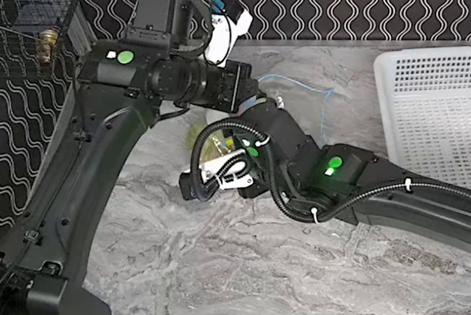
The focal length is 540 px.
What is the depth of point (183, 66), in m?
0.638
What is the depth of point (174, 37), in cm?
61.6
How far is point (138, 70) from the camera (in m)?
0.529
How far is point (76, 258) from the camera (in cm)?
50.0
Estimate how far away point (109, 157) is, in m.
0.497
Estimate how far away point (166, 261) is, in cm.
91.2
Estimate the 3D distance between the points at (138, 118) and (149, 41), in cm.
10.7
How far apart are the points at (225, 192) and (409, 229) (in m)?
0.250
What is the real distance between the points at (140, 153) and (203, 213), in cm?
19.3
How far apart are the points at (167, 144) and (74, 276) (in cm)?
57.6
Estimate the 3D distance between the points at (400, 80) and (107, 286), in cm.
65.7
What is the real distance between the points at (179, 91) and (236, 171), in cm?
13.2
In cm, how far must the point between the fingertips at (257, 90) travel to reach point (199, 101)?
12.8
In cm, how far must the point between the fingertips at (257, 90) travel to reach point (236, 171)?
13.9
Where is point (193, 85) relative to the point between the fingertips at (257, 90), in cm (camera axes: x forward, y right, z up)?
-13.5, -6.2, 0.3
